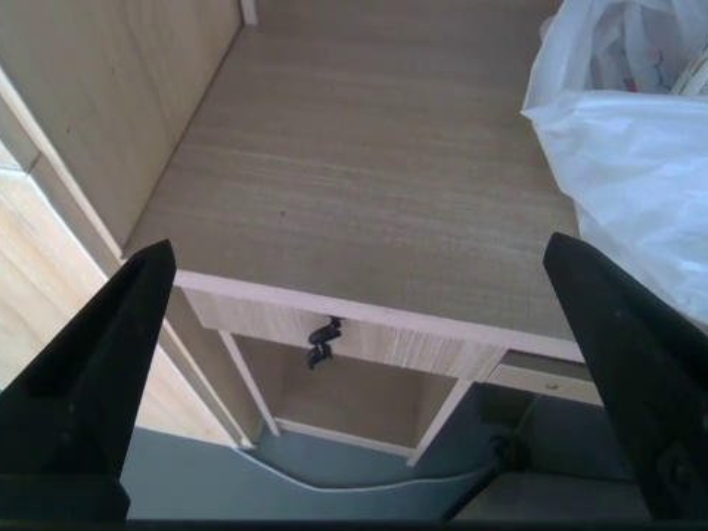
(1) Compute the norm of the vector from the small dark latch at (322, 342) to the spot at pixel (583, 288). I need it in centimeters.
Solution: Best guess: 31.2 centimeters.
